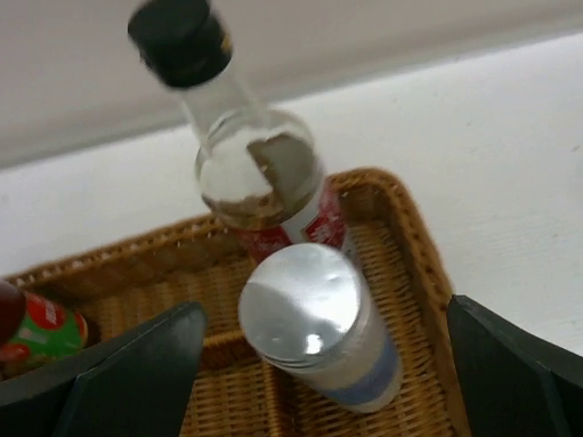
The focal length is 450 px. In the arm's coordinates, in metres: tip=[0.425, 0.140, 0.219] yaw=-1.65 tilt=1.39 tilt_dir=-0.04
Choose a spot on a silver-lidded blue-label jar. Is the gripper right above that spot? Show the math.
Silver-lidded blue-label jar: pixel (310, 320)
Going straight down, the gripper lands at: (378, 388)
Offset right in the picture ≈ -0.018 m
Offset up in the picture ≈ 0.015 m
Picture right, in the arm's axes = (cos(yaw), sin(yaw)) = (cos(-1.65), sin(-1.65)) = (-0.079, -0.997)
Picture up, in the arm's axes = (-sin(yaw), cos(yaw)) = (0.997, -0.079)
Move = offset right × picture right + offset up × picture up = -0.018 × (-0.079, -0.997) + 0.015 × (0.997, -0.079) = (0.016, 0.017) m
Target = tip + move = (0.425, 0.140) + (0.016, 0.017) = (0.441, 0.157) m
Distance to move = √(0.016² + 0.017²) = 0.023 m
Lined up (within 0.02 m)? 0.023 ≥ 0.02, so no
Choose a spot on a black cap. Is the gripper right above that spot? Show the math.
Black cap: pixel (181, 40)
Going straight down, the gripper lands at: (378, 388)
Offset right in the picture ≈ -0.036 m
Offset up in the picture ≈ 0.077 m
Picture right, in the arm's axes = (cos(yaw), sin(yaw)) = (cos(-1.65), sin(-1.65)) = (-0.079, -0.997)
Picture up, in the arm's axes = (-sin(yaw), cos(yaw)) = (0.997, -0.079)
Move = offset right × picture right + offset up × picture up = -0.036 × (-0.079, -0.997) + 0.077 × (0.997, -0.079) = (0.080, 0.030) m
Target = tip + move = (0.425, 0.140) + (0.080, 0.030) = (0.505, 0.170) m
Distance to move = √(0.080² + 0.030²) = 0.085 m
Lined up (within 0.02 m)? 0.085 ≥ 0.02, so no
